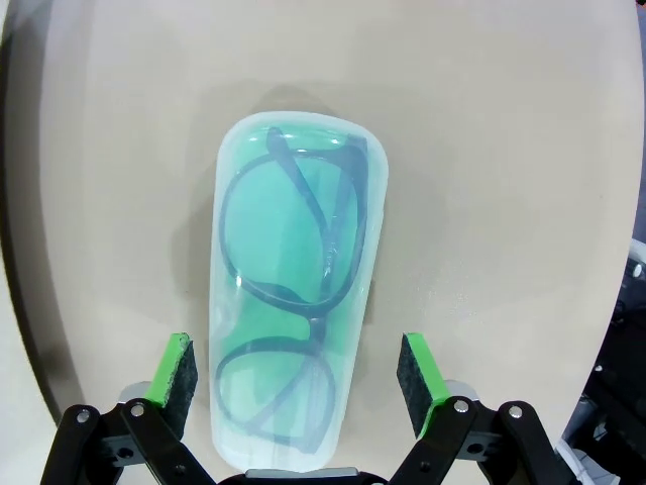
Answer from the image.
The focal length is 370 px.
Input: Say the depth of point 38,113.
[1] 3.7cm
[2] 12.6cm
[3] 6.8cm
Output: 2
Input: what depth is point 457,340 at
[1] 18.1cm
[2] 54.7cm
[3] 31.5cm
[4] 10.4cm
Output: 1
Input: How far back from the lens is point 552,204?
[1] 40.1cm
[2] 16.5cm
[3] 25.7cm
[4] 10.6cm
Output: 2
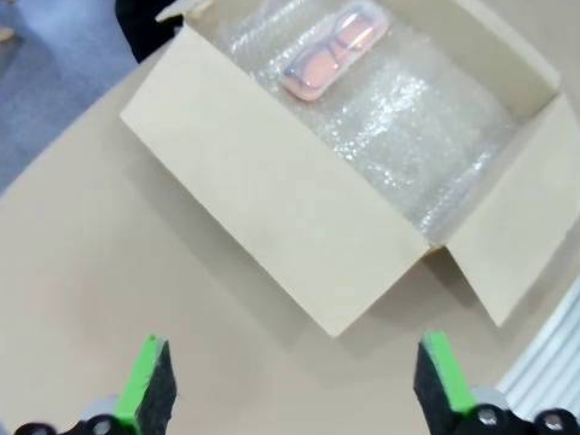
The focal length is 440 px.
Input: Say the depth of point 424,97.
[1] 143.6cm
[2] 51.9cm
[3] 31.2cm
[4] 86.3cm
Output: 2
Input: what depth is point 284,334 at
[1] 28.9cm
[2] 18.2cm
[3] 72.8cm
[4] 45.9cm
Output: 4
Input: How far back from the lens is point 77,393?
[1] 9.1cm
[2] 4.2cm
[3] 19.9cm
[4] 43.7cm
Output: 4
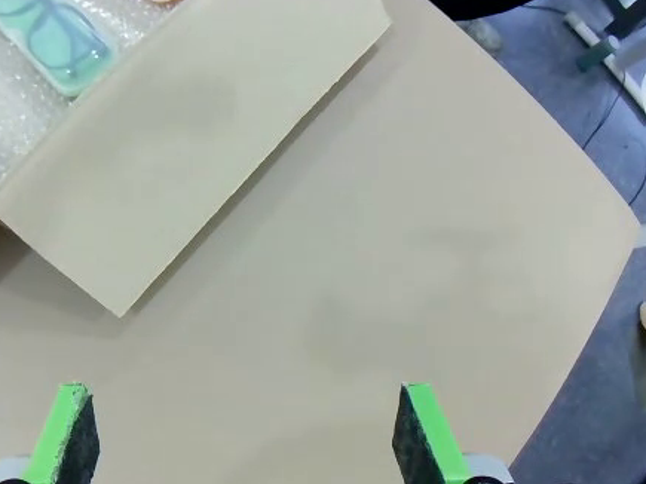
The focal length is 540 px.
Input: Say the depth of point 622,309.
[1] 90.4cm
[2] 474.6cm
[3] 157.1cm
[4] 273.1cm
Output: 3
Input: what depth is point 636,14 at
[1] 260.3cm
[2] 164.8cm
Output: 2
Input: How far back from the lens is point 511,60?
[1] 501.2cm
[2] 94.2cm
[3] 287.1cm
[4] 164.5cm
Output: 4
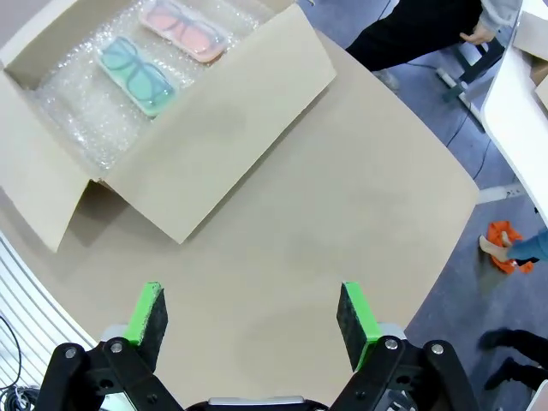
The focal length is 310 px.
Input: Say the depth of point 250,211.
[1] 41.8cm
[2] 141.7cm
[3] 76.9cm
Output: 1
Input: what depth is point 494,278 at
[1] 99.4cm
[2] 151.9cm
[3] 65.1cm
Output: 2
Input: How far back from the lens is point 340,206?
[1] 184.9cm
[2] 21.7cm
[3] 44.3cm
[4] 90.5cm
Output: 3
